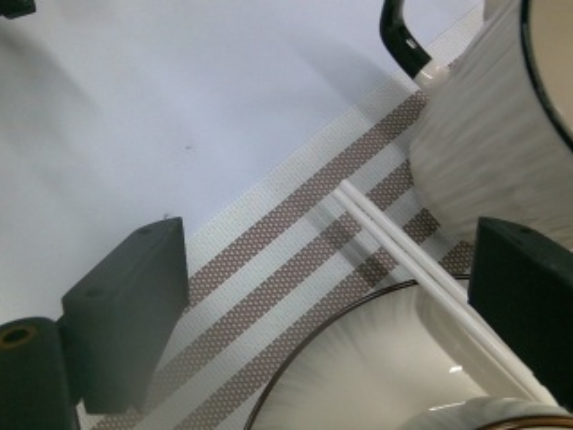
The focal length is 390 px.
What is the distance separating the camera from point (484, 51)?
0.362 feet

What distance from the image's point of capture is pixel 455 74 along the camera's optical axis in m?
0.134

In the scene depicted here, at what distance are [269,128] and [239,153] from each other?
0.019 metres

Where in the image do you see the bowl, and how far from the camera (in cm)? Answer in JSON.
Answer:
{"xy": [364, 359], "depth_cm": 16.1}

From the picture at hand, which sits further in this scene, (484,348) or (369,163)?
(369,163)

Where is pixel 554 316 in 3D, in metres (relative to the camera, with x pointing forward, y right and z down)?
(0.068, 0.048, 0.018)

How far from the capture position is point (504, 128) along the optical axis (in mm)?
104

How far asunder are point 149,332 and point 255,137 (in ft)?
0.419

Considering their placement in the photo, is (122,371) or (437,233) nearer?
(122,371)

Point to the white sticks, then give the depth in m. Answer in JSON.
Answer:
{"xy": [418, 269], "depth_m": 0.142}

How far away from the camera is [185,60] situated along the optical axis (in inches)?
7.72

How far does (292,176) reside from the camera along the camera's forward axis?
18.5 cm

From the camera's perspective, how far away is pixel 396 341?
16.3 centimetres

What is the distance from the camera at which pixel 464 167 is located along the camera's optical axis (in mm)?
132

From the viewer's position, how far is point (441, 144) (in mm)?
144

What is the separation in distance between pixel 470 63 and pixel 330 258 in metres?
0.097

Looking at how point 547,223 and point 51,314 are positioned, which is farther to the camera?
point 51,314

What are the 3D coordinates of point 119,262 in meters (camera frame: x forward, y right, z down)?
(0.075, -0.032, 0.009)

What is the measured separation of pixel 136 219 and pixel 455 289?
14.0 cm
